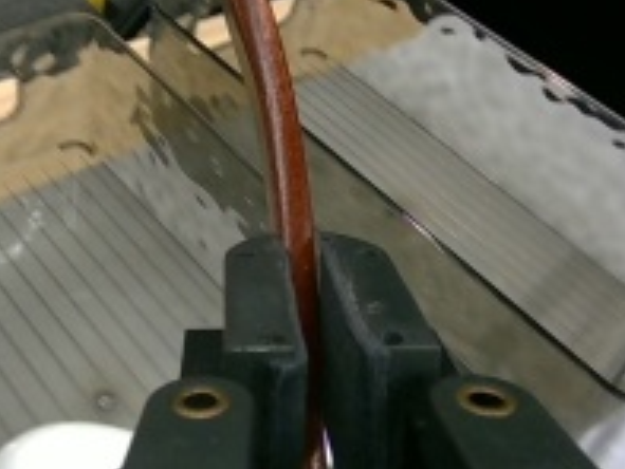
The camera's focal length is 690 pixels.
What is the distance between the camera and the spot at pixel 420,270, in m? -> approximately 0.272 meters
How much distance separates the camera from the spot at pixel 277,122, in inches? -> approximately 3.9 inches
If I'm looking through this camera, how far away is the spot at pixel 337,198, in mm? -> approximately 286 millimeters
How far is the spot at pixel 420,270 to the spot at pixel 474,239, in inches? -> approximately 4.7 inches
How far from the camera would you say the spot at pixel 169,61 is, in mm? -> approximately 320 millimeters
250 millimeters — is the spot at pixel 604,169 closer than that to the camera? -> nope
